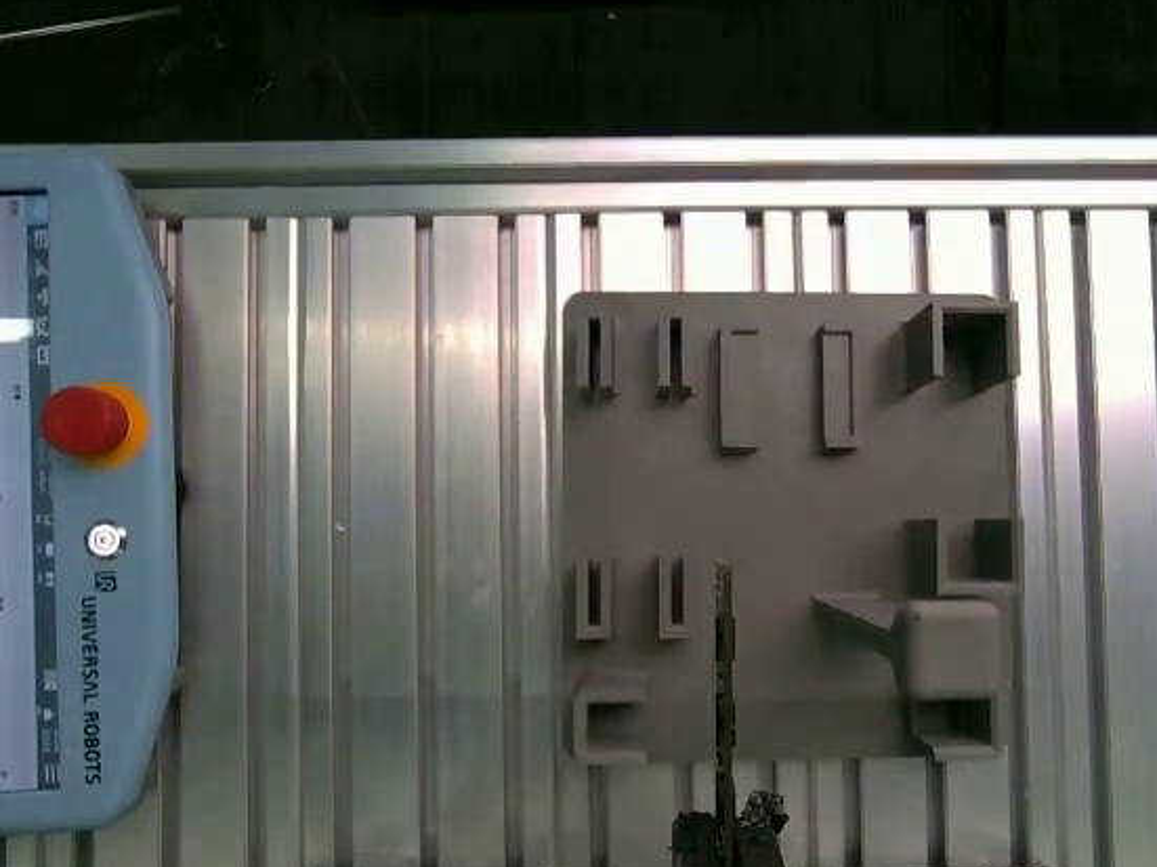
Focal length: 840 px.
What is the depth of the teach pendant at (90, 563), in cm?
36.3
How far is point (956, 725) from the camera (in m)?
0.37
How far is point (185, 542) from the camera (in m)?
0.38
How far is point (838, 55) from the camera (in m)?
1.20
